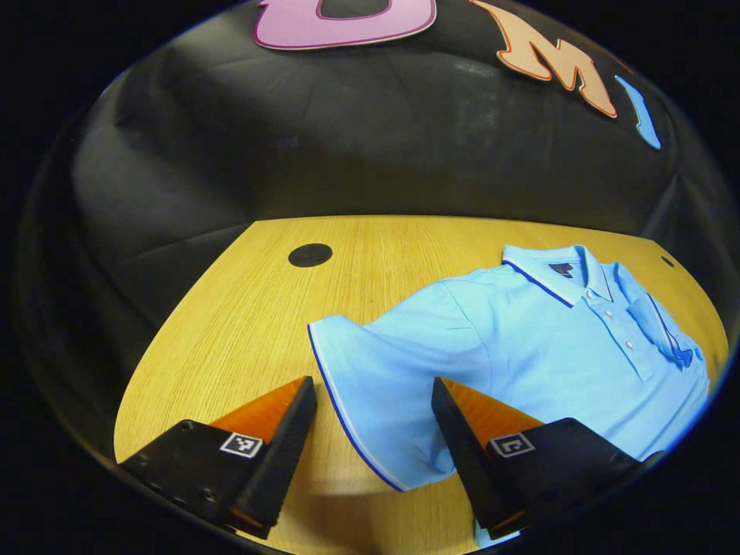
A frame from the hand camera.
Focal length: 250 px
1. Give the depth of the surface at (348, 342) relative to the camera.
The camera is 6.5 inches from the surface at (348, 342).
2. I wonder if the wooden table at pixel (247, 308) is further away from the camera than the light blue polo shirt at pixel (546, 340). Reply YES or NO.
YES.
3. So how far away from us is the chest at pixel (573, 354) in this picture?
Roughly 6.0 inches from the viewpoint.
4. What distance separates the surface at (270, 401) from the camera?
4.4 inches.
